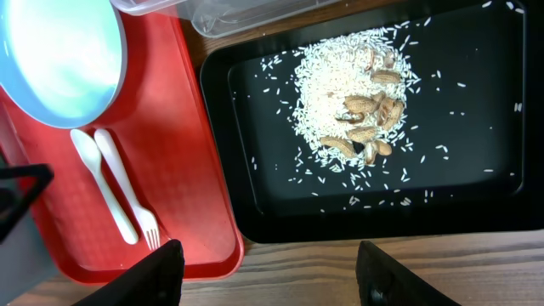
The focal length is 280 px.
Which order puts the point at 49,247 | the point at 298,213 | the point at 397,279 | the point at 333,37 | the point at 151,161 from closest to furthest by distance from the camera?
the point at 397,279
the point at 333,37
the point at 298,213
the point at 151,161
the point at 49,247

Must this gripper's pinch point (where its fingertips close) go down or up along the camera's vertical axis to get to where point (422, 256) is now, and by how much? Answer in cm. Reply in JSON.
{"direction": "down", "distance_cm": 6.9}

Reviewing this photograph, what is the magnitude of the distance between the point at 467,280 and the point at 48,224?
0.519 meters

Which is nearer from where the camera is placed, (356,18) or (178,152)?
(356,18)

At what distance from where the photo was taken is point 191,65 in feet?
0.881

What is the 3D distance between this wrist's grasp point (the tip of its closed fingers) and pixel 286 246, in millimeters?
224

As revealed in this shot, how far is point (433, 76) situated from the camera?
0.761 ft

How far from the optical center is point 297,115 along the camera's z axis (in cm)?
26.6

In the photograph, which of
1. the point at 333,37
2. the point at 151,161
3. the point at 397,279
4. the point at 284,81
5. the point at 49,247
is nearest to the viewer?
the point at 397,279

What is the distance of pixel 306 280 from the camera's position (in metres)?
0.312

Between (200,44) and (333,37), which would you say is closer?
(333,37)

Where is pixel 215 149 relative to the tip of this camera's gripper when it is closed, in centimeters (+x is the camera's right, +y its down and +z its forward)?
(-5.1, -3.8, 16.9)

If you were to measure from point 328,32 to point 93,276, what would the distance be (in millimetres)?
439

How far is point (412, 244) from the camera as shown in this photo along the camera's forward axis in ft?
0.890

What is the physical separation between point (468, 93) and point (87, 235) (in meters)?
0.474

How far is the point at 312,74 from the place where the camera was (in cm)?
25.3

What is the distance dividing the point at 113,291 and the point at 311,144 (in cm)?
22.7

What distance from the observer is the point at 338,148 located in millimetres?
264

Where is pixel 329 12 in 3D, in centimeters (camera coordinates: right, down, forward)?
(5.2, -12.1, 23.8)

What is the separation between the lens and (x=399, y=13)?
0.218 meters

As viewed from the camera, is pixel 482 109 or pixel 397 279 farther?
pixel 482 109

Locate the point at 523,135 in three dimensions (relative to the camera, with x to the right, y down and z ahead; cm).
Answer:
(21.2, -1.4, 22.8)

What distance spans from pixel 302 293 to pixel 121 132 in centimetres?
28.2

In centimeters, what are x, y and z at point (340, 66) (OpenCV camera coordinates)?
(6.3, -7.6, 24.4)

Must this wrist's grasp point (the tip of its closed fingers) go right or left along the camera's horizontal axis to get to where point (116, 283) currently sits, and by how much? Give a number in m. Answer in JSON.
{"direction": "left", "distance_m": 0.035}

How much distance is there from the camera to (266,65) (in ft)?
0.859

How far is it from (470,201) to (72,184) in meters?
0.457
